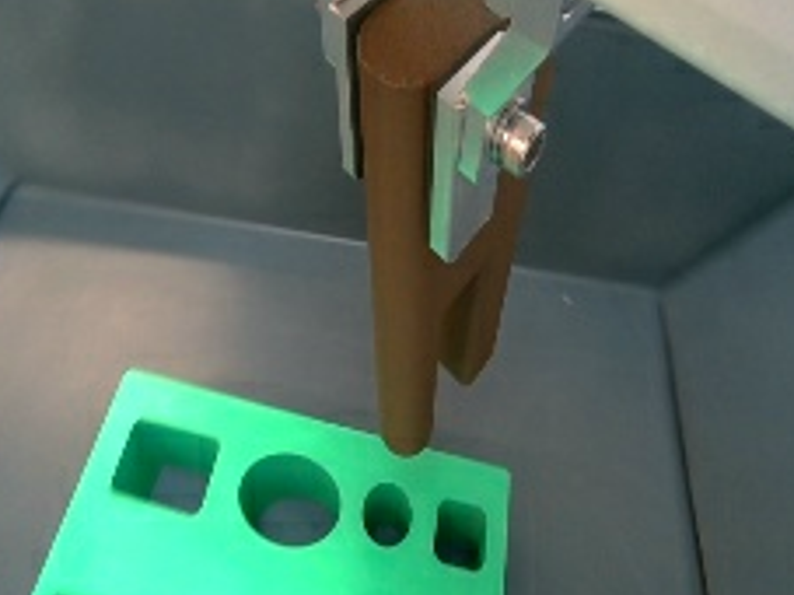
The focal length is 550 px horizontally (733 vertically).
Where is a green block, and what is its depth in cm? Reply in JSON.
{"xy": [410, 568], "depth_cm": 28.0}
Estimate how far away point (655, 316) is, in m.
0.419
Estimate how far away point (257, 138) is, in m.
0.407
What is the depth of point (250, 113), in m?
0.397
